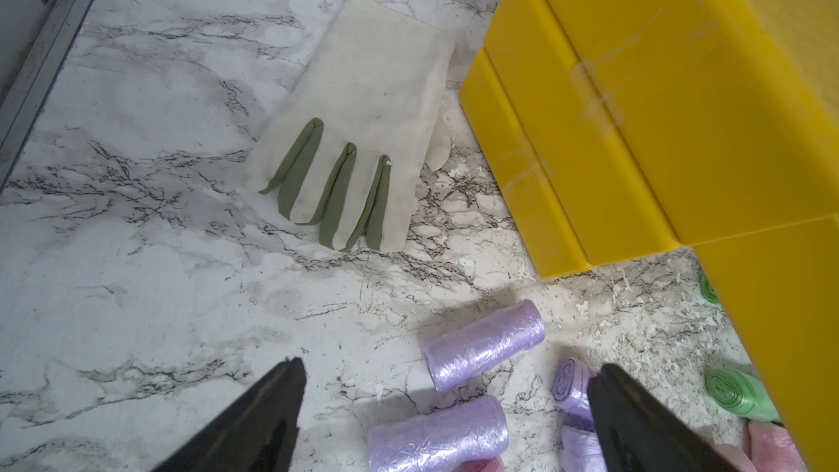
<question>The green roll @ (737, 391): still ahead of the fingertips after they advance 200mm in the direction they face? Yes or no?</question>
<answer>no</answer>
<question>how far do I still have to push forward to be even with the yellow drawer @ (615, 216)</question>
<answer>around 113mm</answer>
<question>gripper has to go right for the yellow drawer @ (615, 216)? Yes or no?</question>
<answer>yes</answer>
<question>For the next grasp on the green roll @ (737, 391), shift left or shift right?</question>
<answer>right</answer>
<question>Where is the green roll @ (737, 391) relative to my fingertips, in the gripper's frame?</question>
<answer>right by 275mm, down by 197mm, forward by 123mm</answer>
